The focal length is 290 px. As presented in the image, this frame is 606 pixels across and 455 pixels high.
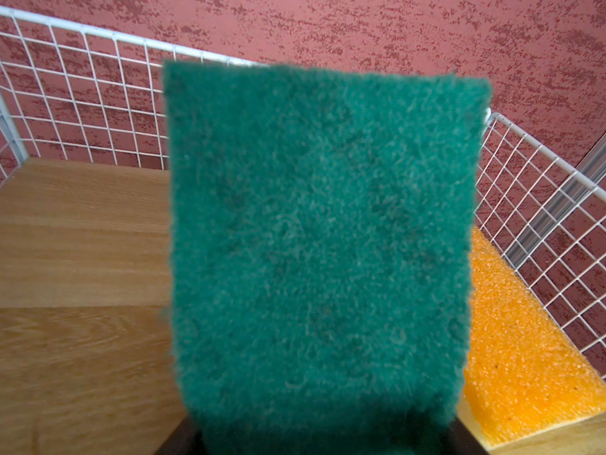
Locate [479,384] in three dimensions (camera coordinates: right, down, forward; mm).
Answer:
(68, 56, 108)

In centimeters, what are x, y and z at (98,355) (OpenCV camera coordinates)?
(-7.4, 4.4, 11.1)

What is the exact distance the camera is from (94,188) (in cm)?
17.2

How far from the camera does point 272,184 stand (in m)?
0.062

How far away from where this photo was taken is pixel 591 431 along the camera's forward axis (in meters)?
0.124

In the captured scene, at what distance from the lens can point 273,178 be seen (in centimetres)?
6.2

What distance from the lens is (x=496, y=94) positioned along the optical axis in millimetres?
371

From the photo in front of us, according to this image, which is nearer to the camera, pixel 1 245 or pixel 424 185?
pixel 424 185

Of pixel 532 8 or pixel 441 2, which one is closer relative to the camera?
pixel 441 2

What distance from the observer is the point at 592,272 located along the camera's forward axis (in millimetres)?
511

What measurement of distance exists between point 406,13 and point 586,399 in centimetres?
31.4

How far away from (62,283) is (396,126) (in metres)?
0.143

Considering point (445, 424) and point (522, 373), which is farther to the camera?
point (522, 373)

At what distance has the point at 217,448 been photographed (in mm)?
74

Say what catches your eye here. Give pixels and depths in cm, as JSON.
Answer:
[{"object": "shelf", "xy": [77, 207], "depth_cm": 16.0}, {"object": "orange sponge", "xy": [526, 352], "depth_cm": 12.3}]

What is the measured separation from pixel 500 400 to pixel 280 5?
0.305 meters

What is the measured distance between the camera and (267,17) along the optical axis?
0.270 m

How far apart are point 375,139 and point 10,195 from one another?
0.187 metres
